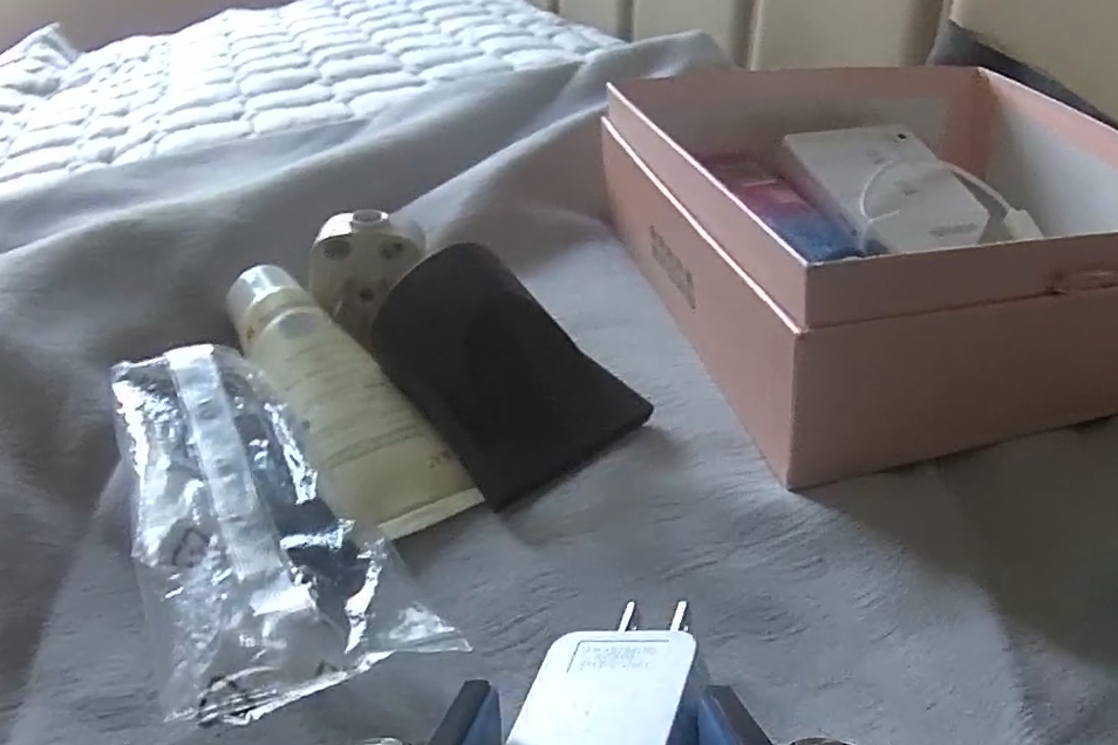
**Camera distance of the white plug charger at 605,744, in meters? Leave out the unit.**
0.135

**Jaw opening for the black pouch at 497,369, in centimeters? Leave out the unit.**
4.6

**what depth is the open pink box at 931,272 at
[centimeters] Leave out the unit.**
20.6

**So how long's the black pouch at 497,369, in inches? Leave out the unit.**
2.9

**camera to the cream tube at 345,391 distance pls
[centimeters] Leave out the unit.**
24.9

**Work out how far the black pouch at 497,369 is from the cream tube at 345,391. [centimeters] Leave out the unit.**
4.7

